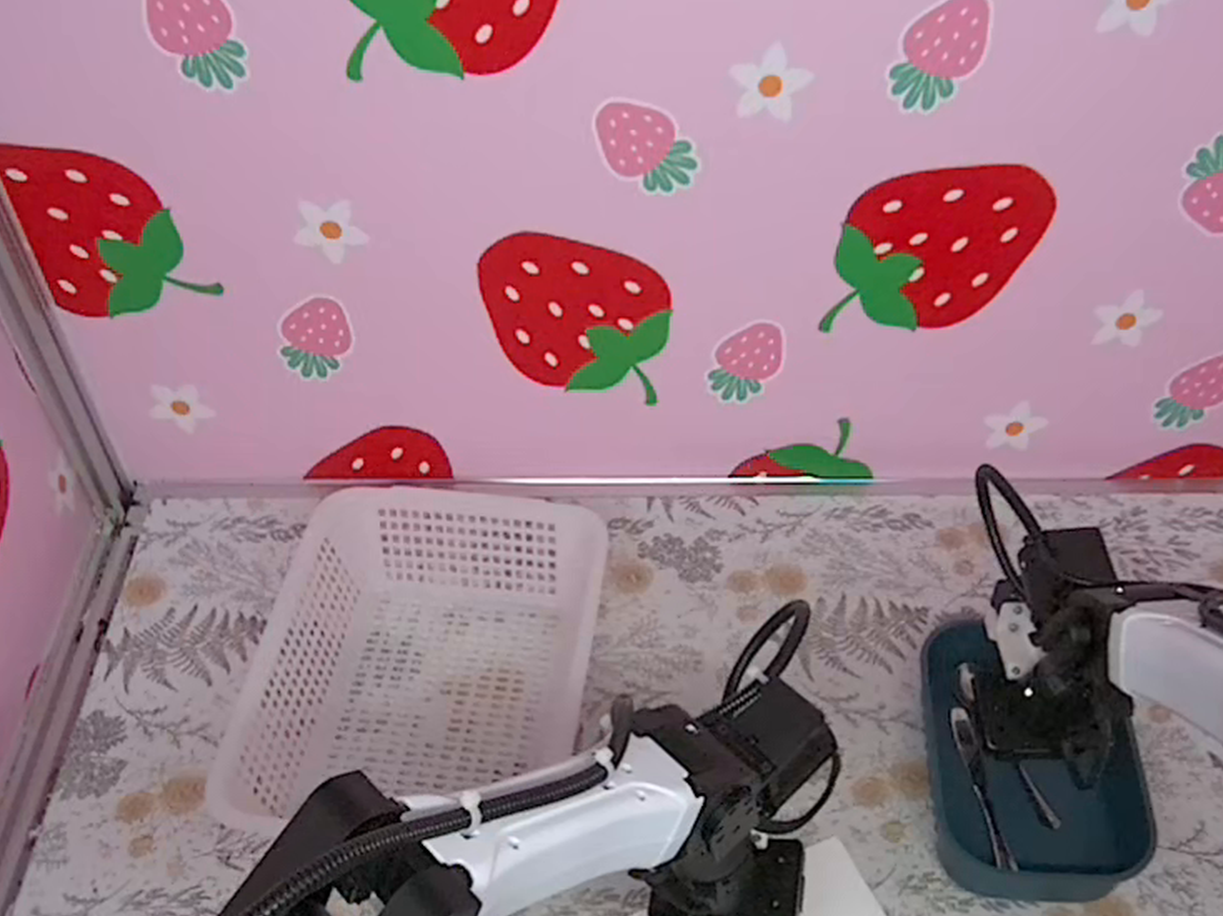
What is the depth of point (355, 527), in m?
1.099
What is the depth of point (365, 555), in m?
1.110
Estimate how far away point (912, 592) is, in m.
1.166
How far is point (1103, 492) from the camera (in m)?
1.260
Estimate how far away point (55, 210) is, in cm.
103.9
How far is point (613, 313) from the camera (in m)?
1.133
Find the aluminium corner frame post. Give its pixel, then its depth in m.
(0, 175), 1.008 m
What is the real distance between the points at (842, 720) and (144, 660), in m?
0.634
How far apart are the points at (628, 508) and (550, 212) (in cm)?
31.1
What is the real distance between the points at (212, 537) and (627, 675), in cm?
44.8
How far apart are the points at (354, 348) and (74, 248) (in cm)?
25.2
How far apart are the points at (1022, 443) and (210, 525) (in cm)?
82.8
